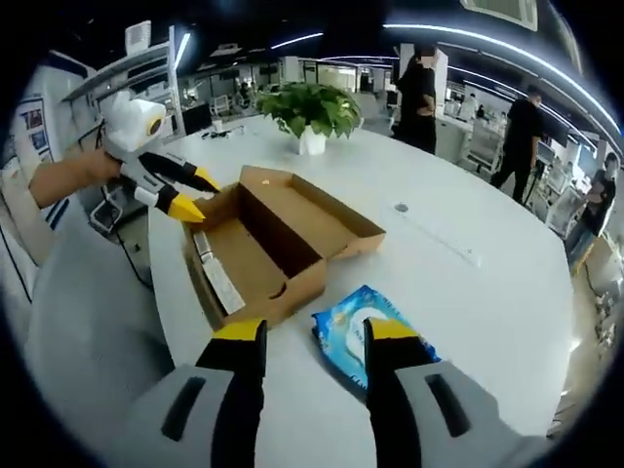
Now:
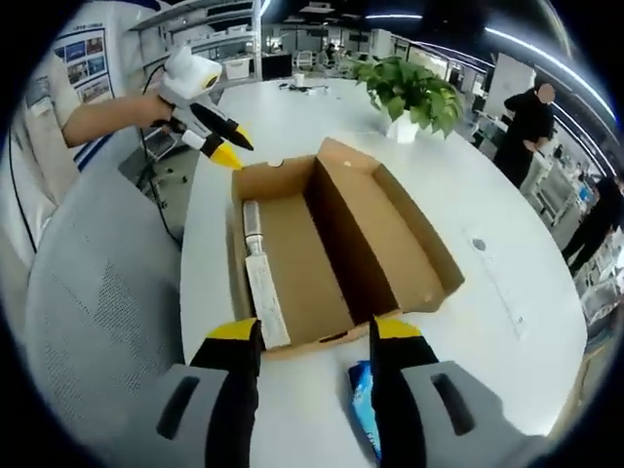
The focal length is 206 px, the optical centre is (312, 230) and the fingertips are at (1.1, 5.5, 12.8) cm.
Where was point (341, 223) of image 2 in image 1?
[272, 227]
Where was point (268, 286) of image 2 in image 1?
[223, 277]
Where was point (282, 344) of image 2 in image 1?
[239, 308]
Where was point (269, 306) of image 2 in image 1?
[226, 289]
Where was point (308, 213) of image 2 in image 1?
[245, 229]
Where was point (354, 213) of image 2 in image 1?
[278, 214]
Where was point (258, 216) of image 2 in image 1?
[207, 240]
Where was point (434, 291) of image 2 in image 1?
[352, 241]
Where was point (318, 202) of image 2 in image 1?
[252, 219]
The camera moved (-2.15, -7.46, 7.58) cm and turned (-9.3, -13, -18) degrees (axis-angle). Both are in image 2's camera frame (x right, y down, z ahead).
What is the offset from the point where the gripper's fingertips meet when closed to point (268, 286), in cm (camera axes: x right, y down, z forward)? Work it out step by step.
In image 1: (223, 277)
Lens distortion: small
Corrected for the turn = (223, 277) rotated by (9.3, 13, 18) degrees = (270, 221)
Shift in y = 221 - 286 = -65 px
Pixels from centre = 221 - 230 = -9 px
Depth = (focal length × move down - pixels from centre × move ahead) / shift = (206 × (-7.46) - (-9) × 7.58) / (-65) = (-1536.76 - (-68.22)) / (-65) = -1468.54 / (-65) = 22.6 cm
Right of the camera ≈ -5.1 cm
Down from the camera ≈ 6.3 cm
From the fingertips = (right, down, depth) - fingertips = (-5.1, 6.3, 22.6) - (1.1, 5.5, 12.8) = (-6.2, 0.8, 9.8) cm
Is that point where the fingertips would close? no
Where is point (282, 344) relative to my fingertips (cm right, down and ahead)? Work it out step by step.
In image 1: (239, 308)
Lens distortion: too large to triangulate
Depth by eye ≈ 18.3 cm
Right of the camera ≈ -3.1 cm
Down from the camera ≈ 11.5 cm
From the fingertips = (right, down, depth) - fingertips = (-3.1, 11.5, 18.3) - (1.1, 5.5, 12.8) = (-4.2, 6.0, 5.5) cm
Is that point where the fingertips would close? no
